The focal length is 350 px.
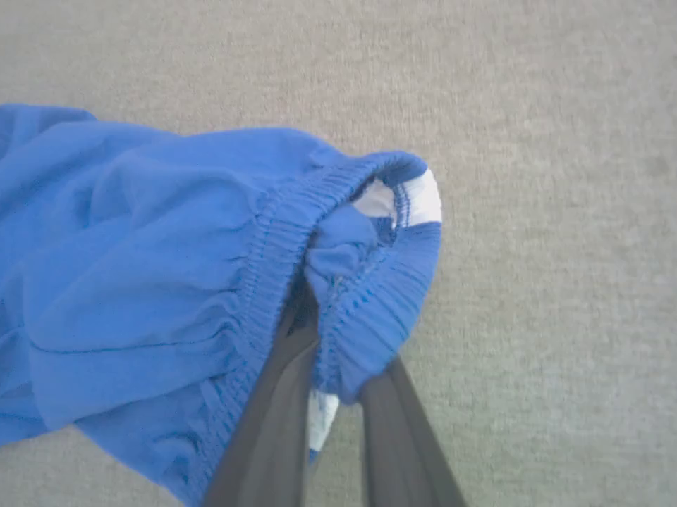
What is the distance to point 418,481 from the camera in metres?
0.054

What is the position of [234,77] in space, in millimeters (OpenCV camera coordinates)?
(-55, -93, 181)

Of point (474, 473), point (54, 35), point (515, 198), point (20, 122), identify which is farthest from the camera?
point (54, 35)

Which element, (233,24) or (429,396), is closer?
(429,396)

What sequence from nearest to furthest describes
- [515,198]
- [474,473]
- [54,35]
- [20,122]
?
[474,473]
[515,198]
[20,122]
[54,35]

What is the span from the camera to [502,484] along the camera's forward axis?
0.117 metres

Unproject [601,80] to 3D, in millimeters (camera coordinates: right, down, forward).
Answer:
(110, -73, 148)

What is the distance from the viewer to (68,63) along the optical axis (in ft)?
0.692

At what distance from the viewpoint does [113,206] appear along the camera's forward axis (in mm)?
137

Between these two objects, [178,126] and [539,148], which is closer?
[539,148]

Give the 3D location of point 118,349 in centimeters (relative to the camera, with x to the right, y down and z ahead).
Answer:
(-8.1, 3.6, 12.4)

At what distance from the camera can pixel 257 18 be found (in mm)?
193

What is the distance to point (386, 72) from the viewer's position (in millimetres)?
166

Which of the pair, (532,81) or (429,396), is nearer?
(429,396)

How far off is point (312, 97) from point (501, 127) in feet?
0.284

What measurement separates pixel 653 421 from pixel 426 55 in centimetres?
17.0

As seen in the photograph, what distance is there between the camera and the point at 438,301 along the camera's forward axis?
0.439 feet

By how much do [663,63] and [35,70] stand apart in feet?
1.145

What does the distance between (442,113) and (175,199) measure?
116mm

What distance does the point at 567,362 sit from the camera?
123 mm

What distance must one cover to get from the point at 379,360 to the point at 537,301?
0.083 meters

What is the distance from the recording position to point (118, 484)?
0.140 metres

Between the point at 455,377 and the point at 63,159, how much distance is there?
0.186 meters
